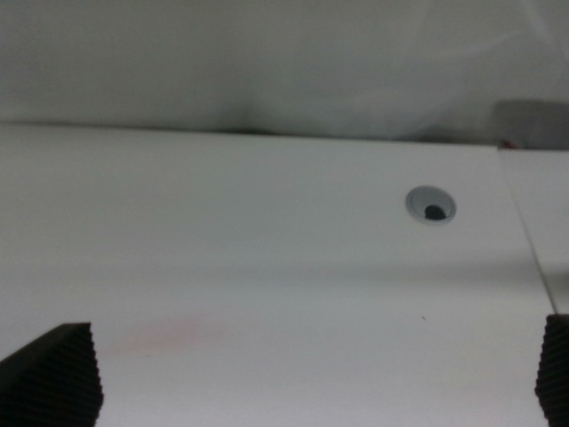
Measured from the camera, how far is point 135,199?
55.7 cm

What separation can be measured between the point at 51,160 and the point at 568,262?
55.5cm

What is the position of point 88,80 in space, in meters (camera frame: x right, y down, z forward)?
(-0.214, -0.146, 0.595)

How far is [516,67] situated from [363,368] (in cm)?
40.5

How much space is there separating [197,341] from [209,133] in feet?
0.859

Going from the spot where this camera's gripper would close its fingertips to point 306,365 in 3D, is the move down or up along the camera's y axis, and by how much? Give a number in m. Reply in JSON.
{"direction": "down", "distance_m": 0.098}

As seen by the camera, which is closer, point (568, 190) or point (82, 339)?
point (82, 339)

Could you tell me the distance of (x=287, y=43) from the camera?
1.894 ft

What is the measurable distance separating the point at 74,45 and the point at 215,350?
344 millimetres

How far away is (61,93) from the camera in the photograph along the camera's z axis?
609mm

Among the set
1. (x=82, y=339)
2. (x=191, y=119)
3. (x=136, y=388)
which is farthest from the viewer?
(x=191, y=119)

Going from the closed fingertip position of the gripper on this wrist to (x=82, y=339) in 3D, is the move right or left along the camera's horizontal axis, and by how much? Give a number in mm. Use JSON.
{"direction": "left", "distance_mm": 51}

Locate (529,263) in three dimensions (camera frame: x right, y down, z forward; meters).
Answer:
(0.249, 0.051, 0.541)

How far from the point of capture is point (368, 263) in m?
0.526

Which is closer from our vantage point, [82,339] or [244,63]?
[82,339]

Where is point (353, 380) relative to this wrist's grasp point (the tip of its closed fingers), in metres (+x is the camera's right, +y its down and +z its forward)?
(0.048, 0.109, 0.332)

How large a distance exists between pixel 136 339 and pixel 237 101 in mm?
304

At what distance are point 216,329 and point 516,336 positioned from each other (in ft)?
0.895

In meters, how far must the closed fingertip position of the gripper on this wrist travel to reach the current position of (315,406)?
0.340

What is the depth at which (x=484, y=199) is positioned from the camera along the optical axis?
593 millimetres

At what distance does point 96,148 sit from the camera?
598mm

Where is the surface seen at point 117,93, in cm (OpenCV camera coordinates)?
(-18.7, -13.5, 61.2)

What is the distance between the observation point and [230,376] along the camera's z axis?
44.4 centimetres

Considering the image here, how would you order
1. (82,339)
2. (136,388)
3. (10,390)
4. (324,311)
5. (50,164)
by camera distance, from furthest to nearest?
(50,164) > (324,311) > (136,388) > (82,339) > (10,390)

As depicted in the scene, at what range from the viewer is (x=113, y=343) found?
0.455 meters

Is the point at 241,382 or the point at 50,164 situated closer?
the point at 241,382

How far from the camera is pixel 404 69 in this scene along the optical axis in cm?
61.6
